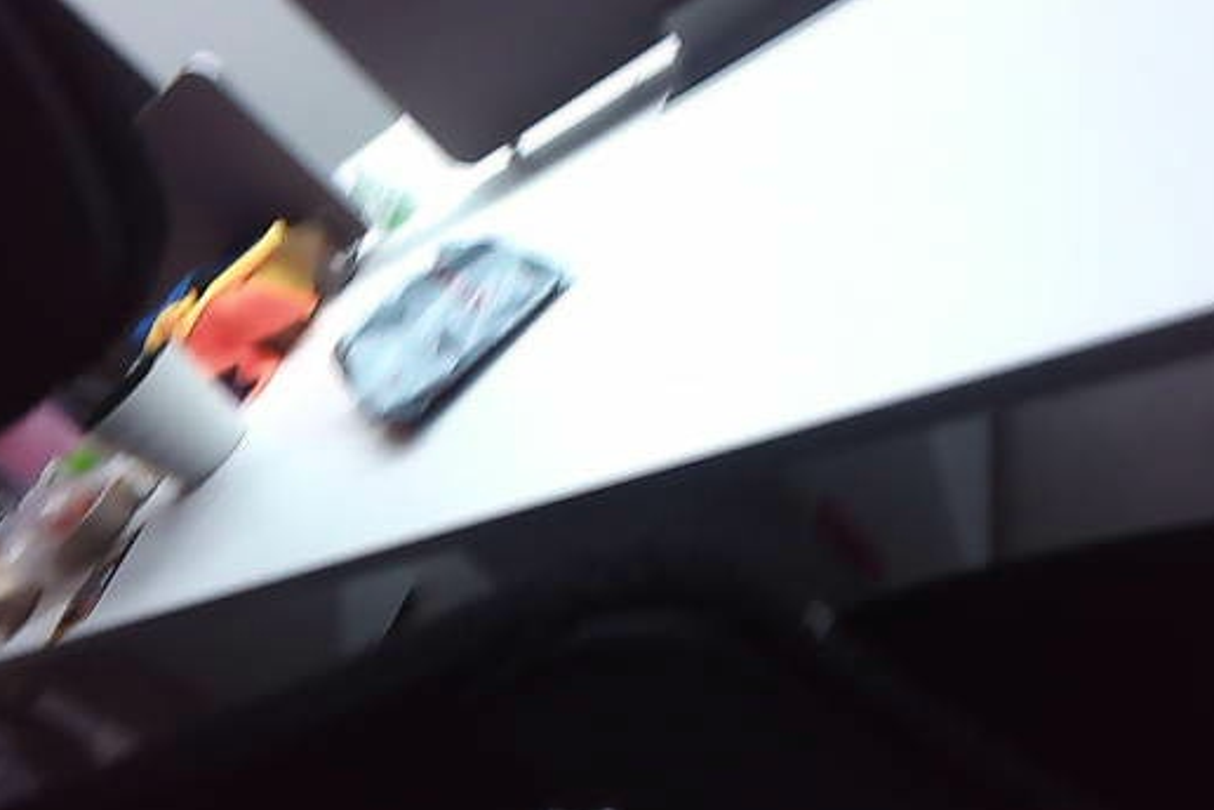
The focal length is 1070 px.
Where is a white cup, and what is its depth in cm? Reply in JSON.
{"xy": [170, 415], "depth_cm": 139.5}
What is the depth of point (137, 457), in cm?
140.9
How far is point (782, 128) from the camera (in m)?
0.899
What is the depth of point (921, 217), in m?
0.639
